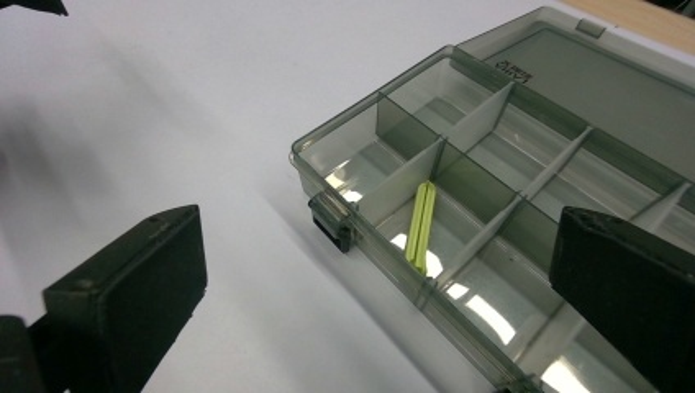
- What is the true 3D distance from pixel 138,172 to pixel 595,336? Roughly is fine.
- 275 millimetres
- how far apart pixel 169,364 and pixel 140,305
Roughly is fine.
- 132 millimetres
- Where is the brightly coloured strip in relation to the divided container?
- The strip is in one of the container's compartments.
- Which is the far one, pixel 189,64 or the thin yellow-green strip at 420,225?
- pixel 189,64
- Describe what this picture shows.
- Between two dark gripper fingers, an open, see-through plastic organizer box with a yellow-green strip inside sits on a white surface.
- If I drew a straight line from pixel 189,64 to the thin yellow-green strip at 420,225, how long would it be? Roughly is fine.
- 228 millimetres
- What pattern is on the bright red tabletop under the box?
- The surface is plain white, not red.
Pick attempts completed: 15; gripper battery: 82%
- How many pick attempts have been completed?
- 15 pick attempts have been completed.
